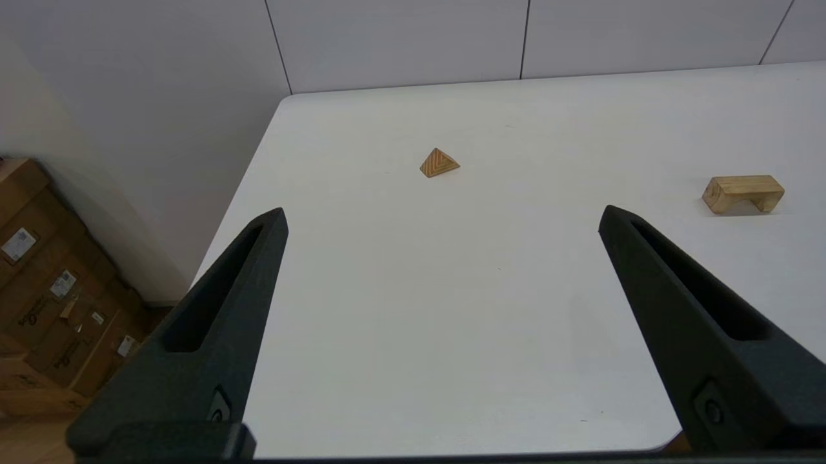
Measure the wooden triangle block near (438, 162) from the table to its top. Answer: Its top is 18 mm up.
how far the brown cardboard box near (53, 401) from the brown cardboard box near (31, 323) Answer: About 257 mm.
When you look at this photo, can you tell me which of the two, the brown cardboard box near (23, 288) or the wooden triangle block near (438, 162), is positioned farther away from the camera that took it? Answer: Looks like the brown cardboard box.
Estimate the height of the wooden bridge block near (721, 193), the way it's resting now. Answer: It's 32 mm tall.
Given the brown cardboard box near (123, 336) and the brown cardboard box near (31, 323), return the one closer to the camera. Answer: The brown cardboard box near (31, 323) is closest.
